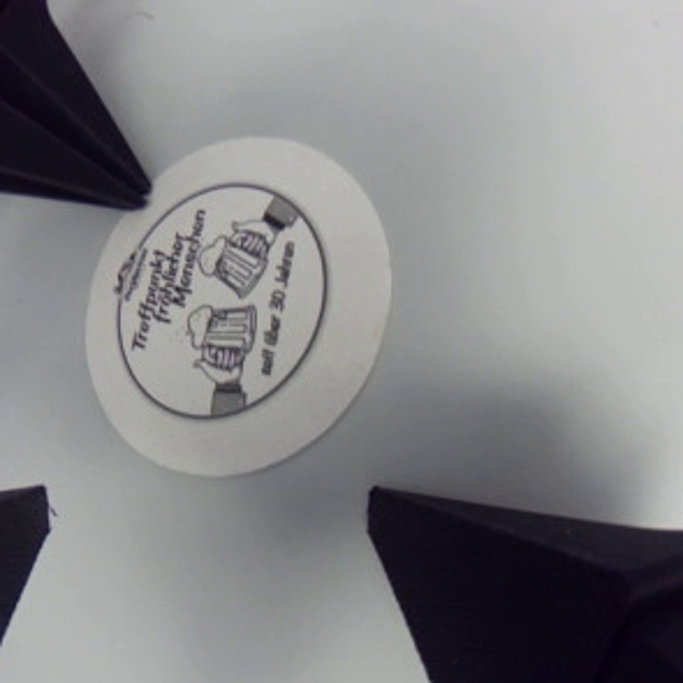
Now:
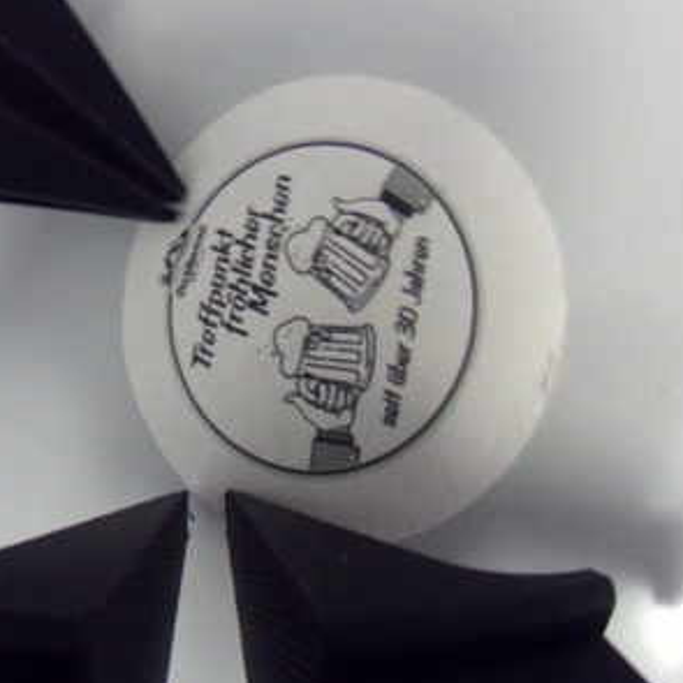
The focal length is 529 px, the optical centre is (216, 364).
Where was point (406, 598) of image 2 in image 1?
on the gripper
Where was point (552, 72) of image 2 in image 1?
[617, 411]
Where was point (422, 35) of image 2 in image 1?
[512, 344]
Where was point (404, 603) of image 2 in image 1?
on the gripper
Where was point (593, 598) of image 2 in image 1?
on the gripper
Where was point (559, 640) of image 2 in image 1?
on the gripper
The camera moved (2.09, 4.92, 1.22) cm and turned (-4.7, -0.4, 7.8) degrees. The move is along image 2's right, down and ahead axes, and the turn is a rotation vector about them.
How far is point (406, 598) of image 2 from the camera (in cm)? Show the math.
Same point in image 1: it moves with the camera, so can't triangulate
Depth by eye: about 6.1 cm
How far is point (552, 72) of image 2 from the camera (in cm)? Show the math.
Same point in image 1: (617, 411)
Lens distortion: too large to triangulate
Depth by eye: about 7.8 cm
